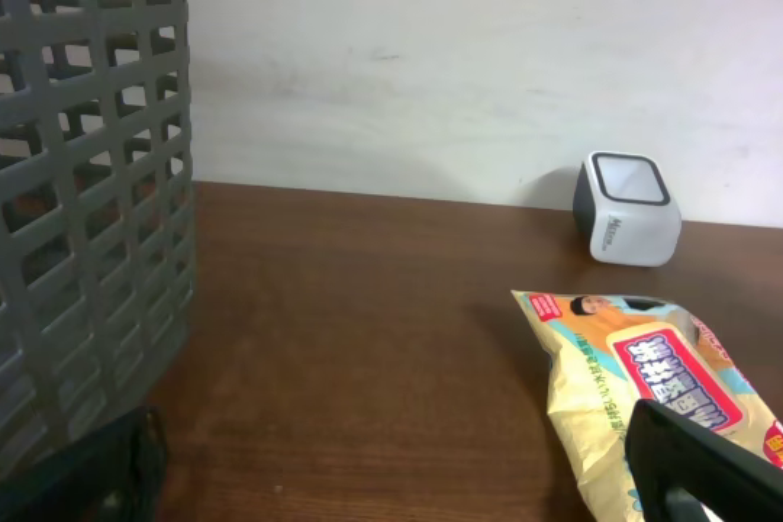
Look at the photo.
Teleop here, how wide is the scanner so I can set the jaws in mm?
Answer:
117
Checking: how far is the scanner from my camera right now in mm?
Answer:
487
